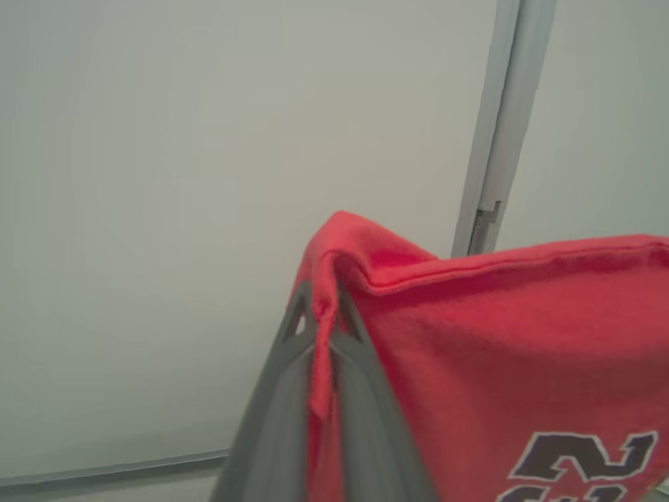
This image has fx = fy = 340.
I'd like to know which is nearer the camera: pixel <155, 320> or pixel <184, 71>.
Pixel <184, 71>.

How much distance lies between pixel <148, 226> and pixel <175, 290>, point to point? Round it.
About 7 cm.

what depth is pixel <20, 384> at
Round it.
About 39 cm.

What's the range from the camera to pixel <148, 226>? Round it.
About 34 cm.

